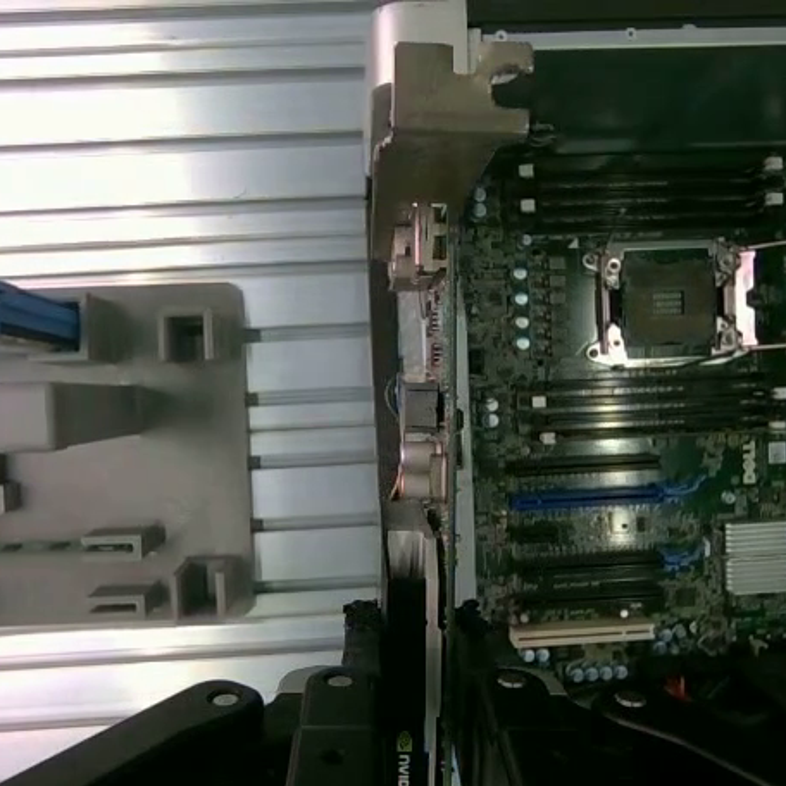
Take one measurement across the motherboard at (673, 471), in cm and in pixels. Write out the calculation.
True span ≈ 30.2 cm
Edges: (672, 654), (676, 158)
Span in pixels = √((676 - 672)² + (654 - 158)²) = 496 px
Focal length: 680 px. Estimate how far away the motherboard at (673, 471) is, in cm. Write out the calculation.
Depth = focal length · true span / span in pixels = 680 · 30.2 / 496 = 41.4 cm
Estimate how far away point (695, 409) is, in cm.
41.5
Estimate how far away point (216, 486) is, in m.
0.422
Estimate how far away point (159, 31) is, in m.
0.413
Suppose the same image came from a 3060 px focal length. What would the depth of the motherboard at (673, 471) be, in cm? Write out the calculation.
Depth = focal length · true span / span in pixels = 3060 · 30.2 / 496 = 186.3 cm
